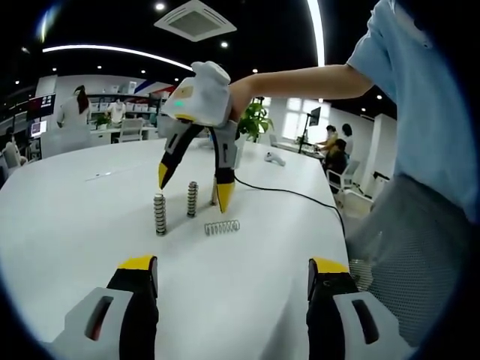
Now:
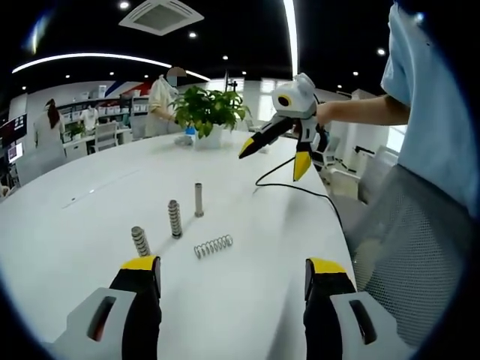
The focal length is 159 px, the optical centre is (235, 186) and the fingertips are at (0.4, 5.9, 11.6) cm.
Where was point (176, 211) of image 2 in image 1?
[195, 191]
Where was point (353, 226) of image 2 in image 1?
[355, 234]
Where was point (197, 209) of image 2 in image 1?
[212, 198]
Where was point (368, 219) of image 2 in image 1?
[369, 227]
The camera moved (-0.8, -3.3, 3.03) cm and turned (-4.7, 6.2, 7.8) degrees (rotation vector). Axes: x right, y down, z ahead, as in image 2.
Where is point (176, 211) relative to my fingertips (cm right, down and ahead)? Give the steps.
Match in image 1: (195, 191)
Lens distortion: small
With the camera's turn undone = (195, 191) rotated by (4.7, -6.2, -7.8) degrees = (176, 185)
Parallax in y = 185 - 211 = -26 px
Pixels from centre = 185 - 186 = -1 px
Depth = (focal length × move down - pixels from centre × move ahead) / parallax = (159 × (-3.3) - (-1) × 3.03) / (-26) = (-524.7 - (-3.03)) / (-26) = -521.67 / (-26) = 20.1 cm
Right of the camera ≈ -8.0 cm
Down from the camera ≈ 3.3 cm
From the fingertips = (right, down, depth) - fingertips = (-8.0, 3.3, 20.1) - (0.4, 5.9, 11.6) = (-8.4, -2.6, 8.5) cm
Between the fingers? no
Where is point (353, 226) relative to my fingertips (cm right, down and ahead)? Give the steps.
Match in image 1: (355, 234)
Lens distortion: too large to triangulate
Depth by eye ≈ 22.4 cm
Right of the camera ≈ 21.4 cm
Down from the camera ≈ 7.4 cm
From the fingertips = (right, down, depth) - fingertips = (21.4, 7.4, 22.4) - (0.4, 5.9, 11.6) = (21.0, 1.5, 10.8) cm
Between the fingers? no
